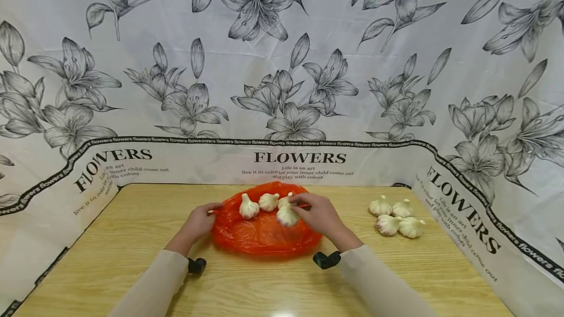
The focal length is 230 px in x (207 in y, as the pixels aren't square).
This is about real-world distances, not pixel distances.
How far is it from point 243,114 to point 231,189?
0.956 feet

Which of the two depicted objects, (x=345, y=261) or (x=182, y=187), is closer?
(x=345, y=261)

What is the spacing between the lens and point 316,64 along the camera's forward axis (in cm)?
58.3

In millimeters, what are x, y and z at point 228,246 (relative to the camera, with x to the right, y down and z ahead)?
(-127, 231, 533)

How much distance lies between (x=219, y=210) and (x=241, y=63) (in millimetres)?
424

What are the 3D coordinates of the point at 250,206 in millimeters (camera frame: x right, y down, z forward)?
(-89, 152, 641)

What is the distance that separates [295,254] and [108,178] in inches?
24.69

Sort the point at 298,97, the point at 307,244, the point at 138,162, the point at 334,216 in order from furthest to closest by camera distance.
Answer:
the point at 138,162, the point at 298,97, the point at 307,244, the point at 334,216

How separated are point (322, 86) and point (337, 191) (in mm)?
407

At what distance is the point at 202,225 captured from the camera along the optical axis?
1.720ft

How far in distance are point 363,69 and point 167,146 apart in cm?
60.9

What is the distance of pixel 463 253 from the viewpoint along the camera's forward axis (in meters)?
0.59

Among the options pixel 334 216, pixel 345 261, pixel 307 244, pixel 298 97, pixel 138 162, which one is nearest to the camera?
pixel 345 261

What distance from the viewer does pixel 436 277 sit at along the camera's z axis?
1.764ft

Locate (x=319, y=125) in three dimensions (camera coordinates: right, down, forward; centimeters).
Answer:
(11.3, -10.8, 68.3)

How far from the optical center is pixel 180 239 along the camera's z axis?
18.49 inches

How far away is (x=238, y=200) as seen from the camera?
649 millimetres

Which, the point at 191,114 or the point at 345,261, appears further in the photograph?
the point at 191,114

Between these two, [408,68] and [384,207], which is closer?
[408,68]

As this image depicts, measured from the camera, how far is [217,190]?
76.2 centimetres

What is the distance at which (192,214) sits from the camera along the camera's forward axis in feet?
1.78

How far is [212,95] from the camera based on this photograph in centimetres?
61.1

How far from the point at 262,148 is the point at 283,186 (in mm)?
148
